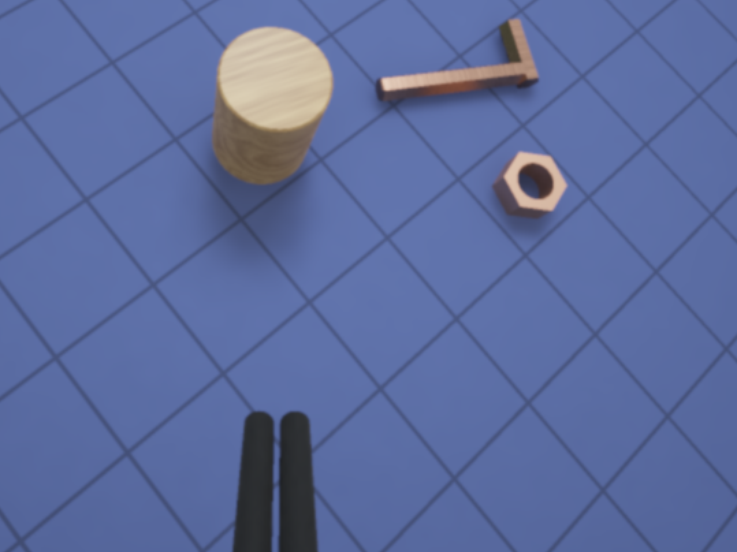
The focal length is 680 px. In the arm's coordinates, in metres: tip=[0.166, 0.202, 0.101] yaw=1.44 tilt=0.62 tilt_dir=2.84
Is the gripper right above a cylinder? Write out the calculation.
Cylinder: at (268, 103)
Going straight down, the gripper lands at: (250, 438)
Error right in the image ≈ -0.001 m
Error up in the image ≈ 0.071 m
Image right, in the arm's axes = (cos(yaw), sin(yaw)) = (cos(1.44), sin(1.44)) = (0.130, 0.991)
Image up, in the arm's axes = (-sin(yaw), cos(yaw)) = (-0.991, 0.130)
Move = error right * image right + error up * image up = -0.001 * (0.130, 0.991) + 0.071 * (-0.991, 0.130) = (-0.070, 0.008) m
Target = tip + move = (0.166, 0.202) + (-0.070, 0.008) = (0.096, 0.210) m
Length of the move = sqrt((-0.070)^2 + 0.008^2) = 0.070 m
Lined up (within 0.02 m)? 0.070 >= 0.02, so no
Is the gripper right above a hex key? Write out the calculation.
Hex key: at (468, 77)
Going straight down, the gripper lands at: (250, 438)
Error right in the image ≈ 0.060 m
Error up in the image ≈ 0.100 m
Image right, in the arm's axes = (cos(yaw), sin(yaw)) = (cos(1.44), sin(1.44)) = (0.130, 0.991)
Image up, in the arm's axes = (-sin(yaw), cos(yaw)) = (-0.991, 0.130)
Move = error right * image right + error up * image up = 0.060 * (0.130, 0.991) + 0.100 * (-0.991, 0.130) = (-0.091, 0.072) m
Target = tip + move = (0.166, 0.202) + (-0.091, 0.072) = (0.075, 0.274) m
Length of the move = sqrt((-0.091)^2 + 0.072^2) = 0.116 m
Lined up (within 0.02 m)? 0.116 >= 0.02, so no
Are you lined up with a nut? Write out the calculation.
Nut: at (540, 176)
Going straight down, the gripper lands at: (250, 438)
Error right in the image ≈ 0.080 m
Error up in the image ≈ 0.071 m
Image right, in the arm's axes = (cos(yaw), sin(yaw)) = (cos(1.44), sin(1.44)) = (0.130, 0.991)
Image up, in the arm's axes = (-sin(yaw), cos(yaw)) = (-0.991, 0.130)
Move = error right * image right + error up * image up = 0.080 * (0.130, 0.991) + 0.071 * (-0.991, 0.130) = (-0.060, 0.089) m
Target = tip + move = (0.166, 0.202) + (-0.060, 0.089) = (0.106, 0.291) m
Length of the move = sqrt((-0.060)^2 + 0.089^2) = 0.107 m
Lined up (within 0.02 m)? 0.107 >= 0.02, so no
